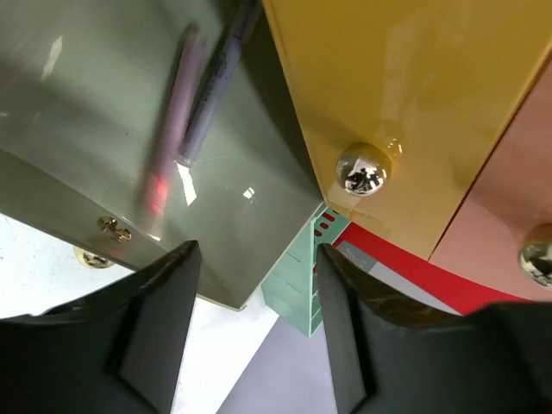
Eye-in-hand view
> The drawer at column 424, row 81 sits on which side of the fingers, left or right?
right
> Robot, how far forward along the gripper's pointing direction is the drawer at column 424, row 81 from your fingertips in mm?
6
